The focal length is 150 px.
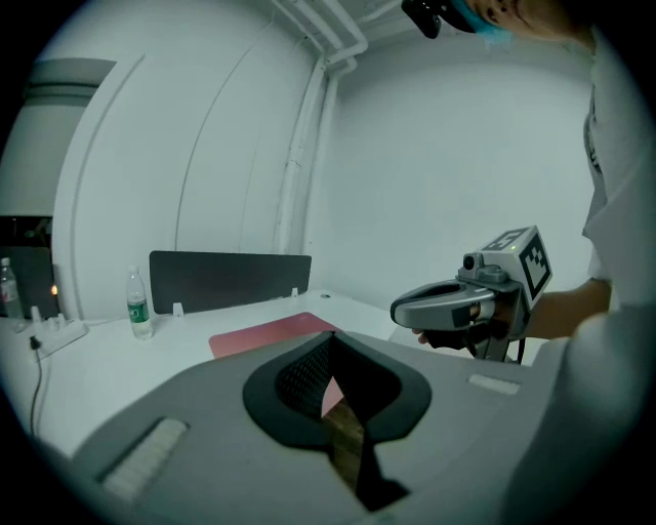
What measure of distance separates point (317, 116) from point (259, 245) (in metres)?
1.067

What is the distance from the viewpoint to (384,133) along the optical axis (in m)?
0.871

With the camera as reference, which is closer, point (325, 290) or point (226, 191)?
point (226, 191)

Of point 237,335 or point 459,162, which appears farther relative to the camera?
point 459,162

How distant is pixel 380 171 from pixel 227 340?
117.8 cm

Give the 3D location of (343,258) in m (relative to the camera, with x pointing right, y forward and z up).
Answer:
(0.101, 1.062, 0.009)

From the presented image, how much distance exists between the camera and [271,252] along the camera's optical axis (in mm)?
880

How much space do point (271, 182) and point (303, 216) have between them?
0.307 m

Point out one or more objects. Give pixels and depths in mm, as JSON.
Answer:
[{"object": "mat", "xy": [272, 334], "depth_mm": 494}]

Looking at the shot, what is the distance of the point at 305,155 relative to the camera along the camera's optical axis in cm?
93.1

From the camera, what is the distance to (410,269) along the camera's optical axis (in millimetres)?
811

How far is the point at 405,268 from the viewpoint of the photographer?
2.715ft

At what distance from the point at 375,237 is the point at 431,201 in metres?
0.386

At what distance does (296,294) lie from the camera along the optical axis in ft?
2.952

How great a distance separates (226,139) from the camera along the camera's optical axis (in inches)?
21.23

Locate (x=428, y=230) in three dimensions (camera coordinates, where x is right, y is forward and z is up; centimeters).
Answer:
(54.5, 75.3, 16.5)

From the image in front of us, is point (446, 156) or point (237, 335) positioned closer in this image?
point (237, 335)

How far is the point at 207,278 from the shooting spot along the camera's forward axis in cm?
51.7
